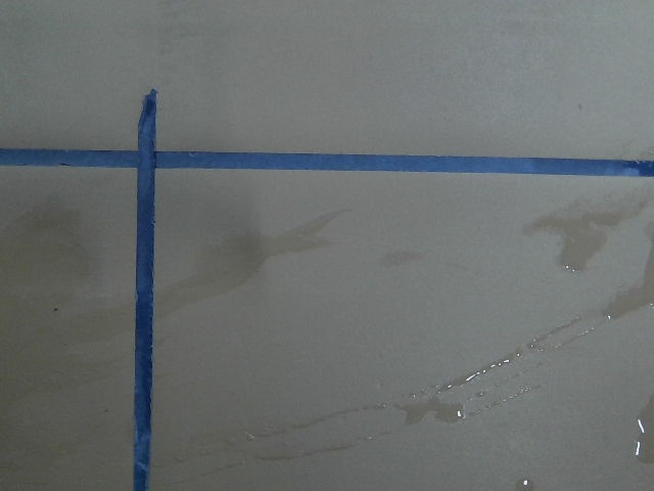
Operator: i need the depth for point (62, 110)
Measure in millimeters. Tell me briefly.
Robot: Point (62, 110) appears at a camera distance of 284 millimeters.
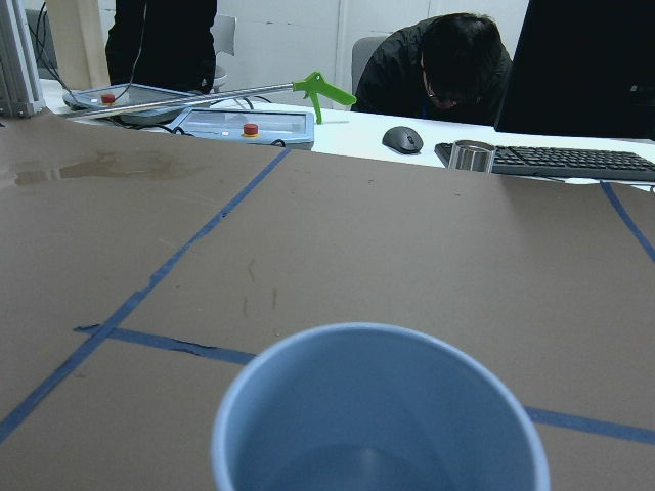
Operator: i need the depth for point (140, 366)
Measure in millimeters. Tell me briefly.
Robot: Point (140, 366) appears at a camera distance of 272 millimeters.
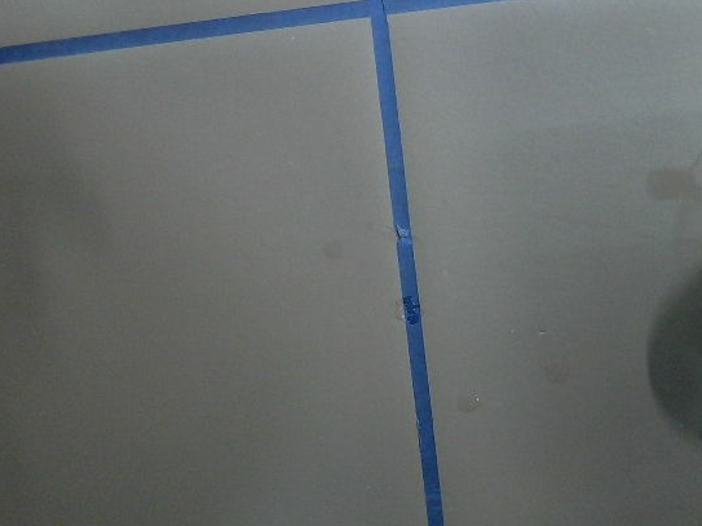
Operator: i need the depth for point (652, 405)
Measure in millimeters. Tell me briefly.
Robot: Point (652, 405) appears at a camera distance of 374 millimeters.
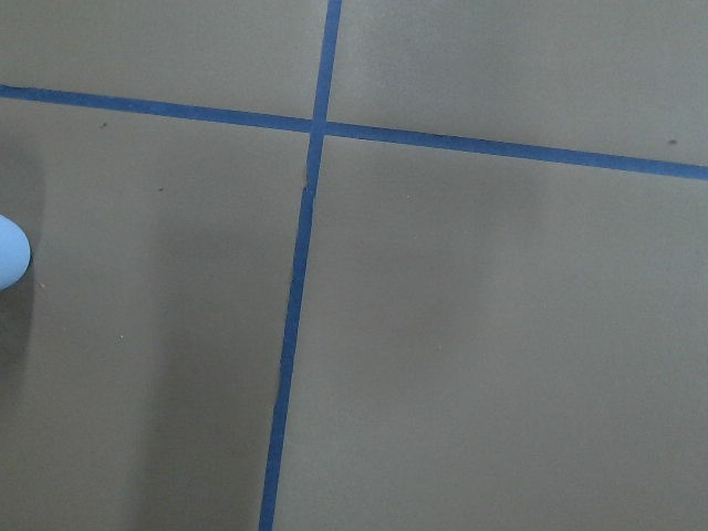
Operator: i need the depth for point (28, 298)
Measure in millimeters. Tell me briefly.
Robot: Point (28, 298) appears at a camera distance of 378 millimeters.
